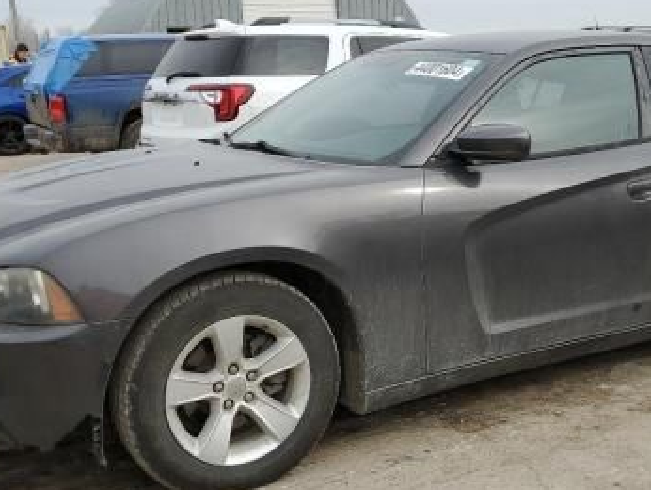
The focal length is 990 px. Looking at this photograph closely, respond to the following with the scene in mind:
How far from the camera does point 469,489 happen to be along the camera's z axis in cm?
331

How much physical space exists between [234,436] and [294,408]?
9.0 inches

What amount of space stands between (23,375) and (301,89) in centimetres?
230

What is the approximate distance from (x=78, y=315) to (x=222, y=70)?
6307 mm

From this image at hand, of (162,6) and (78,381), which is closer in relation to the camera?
(78,381)

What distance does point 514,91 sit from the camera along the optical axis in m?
3.90

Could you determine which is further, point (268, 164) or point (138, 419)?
point (268, 164)

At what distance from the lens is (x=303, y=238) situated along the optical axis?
3.33 m

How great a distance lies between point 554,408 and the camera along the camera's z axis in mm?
4023

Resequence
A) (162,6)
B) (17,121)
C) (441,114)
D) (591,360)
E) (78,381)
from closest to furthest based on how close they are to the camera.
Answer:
1. (78,381)
2. (441,114)
3. (591,360)
4. (17,121)
5. (162,6)

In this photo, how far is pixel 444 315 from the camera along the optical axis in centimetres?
361

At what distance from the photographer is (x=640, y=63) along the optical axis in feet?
13.9

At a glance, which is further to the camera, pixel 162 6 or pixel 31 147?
pixel 162 6

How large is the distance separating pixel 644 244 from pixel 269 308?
5.54 ft

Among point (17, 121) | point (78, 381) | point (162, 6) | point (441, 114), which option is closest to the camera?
point (78, 381)

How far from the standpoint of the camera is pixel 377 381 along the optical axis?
3.54 m

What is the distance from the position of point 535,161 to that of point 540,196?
0.16 meters

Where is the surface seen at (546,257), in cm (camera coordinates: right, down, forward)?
(86, 5, 378)

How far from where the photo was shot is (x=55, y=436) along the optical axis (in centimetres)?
313

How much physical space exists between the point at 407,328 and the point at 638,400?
1.21m

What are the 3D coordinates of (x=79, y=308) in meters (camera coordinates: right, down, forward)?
(-0.74, 0.19, 3.06)

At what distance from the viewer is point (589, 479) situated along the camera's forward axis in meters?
3.35

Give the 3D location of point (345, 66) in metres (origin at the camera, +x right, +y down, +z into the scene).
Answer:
(0.10, -0.86, 4.82)
